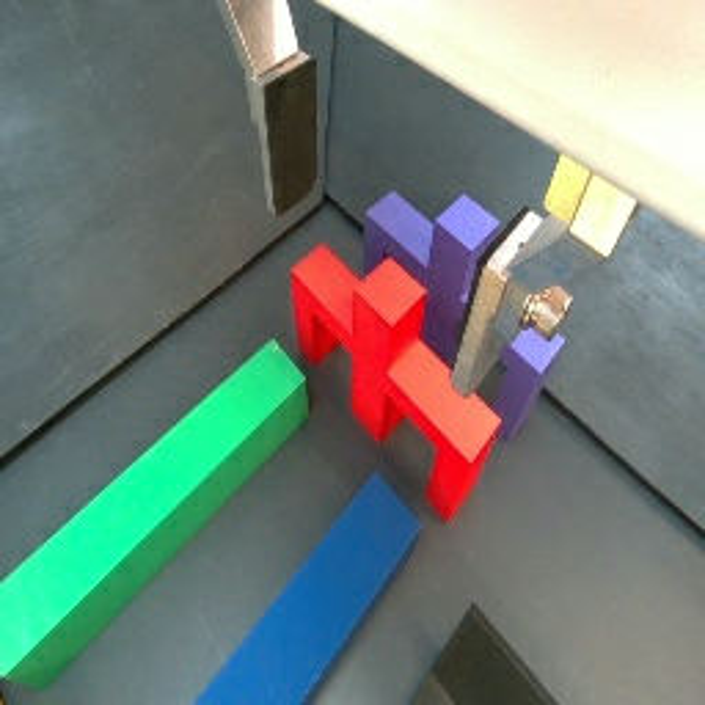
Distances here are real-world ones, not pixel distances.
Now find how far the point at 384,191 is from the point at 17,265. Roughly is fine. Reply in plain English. Straight-line distance, the point at 17,265 to the point at 384,191: 29 centimetres.
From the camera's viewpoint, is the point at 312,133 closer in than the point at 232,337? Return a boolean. true
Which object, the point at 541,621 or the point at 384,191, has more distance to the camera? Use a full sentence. Looking at the point at 541,621 and the point at 384,191, the one further back is the point at 384,191.
